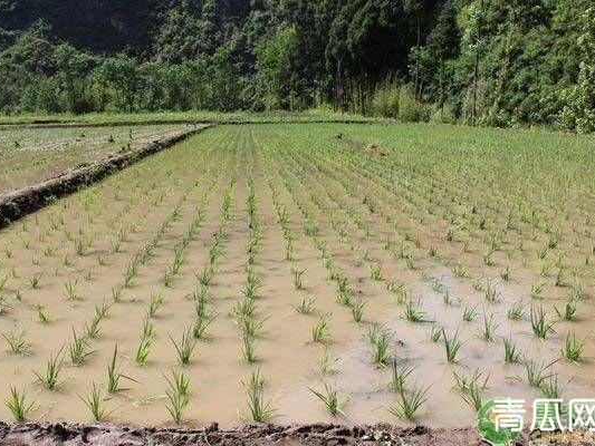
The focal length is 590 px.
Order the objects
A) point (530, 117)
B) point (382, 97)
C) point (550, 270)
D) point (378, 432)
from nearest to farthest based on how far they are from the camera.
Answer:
point (378, 432) → point (550, 270) → point (530, 117) → point (382, 97)

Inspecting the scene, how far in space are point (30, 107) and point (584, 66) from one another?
4426 cm

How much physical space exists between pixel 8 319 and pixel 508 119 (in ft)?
80.9

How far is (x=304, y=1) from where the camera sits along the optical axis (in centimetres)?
3914

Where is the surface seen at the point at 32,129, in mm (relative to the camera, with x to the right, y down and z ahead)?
(-11249, -3964, 24653)

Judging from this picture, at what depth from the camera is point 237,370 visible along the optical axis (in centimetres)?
254

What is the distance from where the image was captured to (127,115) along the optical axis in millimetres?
36170

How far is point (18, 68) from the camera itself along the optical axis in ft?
196

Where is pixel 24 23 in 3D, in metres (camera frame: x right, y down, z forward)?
(-34.59, -25.20, 73.32)

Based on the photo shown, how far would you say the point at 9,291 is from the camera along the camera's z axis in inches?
141

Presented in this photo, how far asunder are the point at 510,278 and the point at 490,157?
7.65 m

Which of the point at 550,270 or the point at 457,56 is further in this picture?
the point at 457,56

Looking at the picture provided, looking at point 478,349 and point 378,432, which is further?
point 478,349

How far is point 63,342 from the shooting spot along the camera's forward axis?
9.18 feet

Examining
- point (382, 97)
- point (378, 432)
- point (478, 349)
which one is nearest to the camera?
point (378, 432)

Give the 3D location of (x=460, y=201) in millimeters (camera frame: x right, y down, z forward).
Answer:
(1877, -251, 6781)

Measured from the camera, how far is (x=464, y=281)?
382 cm

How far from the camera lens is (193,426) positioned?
2100mm

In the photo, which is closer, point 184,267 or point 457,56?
point 184,267

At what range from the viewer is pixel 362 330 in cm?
298

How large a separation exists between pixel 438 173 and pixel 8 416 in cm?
784

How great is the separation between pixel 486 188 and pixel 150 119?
24.7 metres

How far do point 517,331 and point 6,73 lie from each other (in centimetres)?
6505
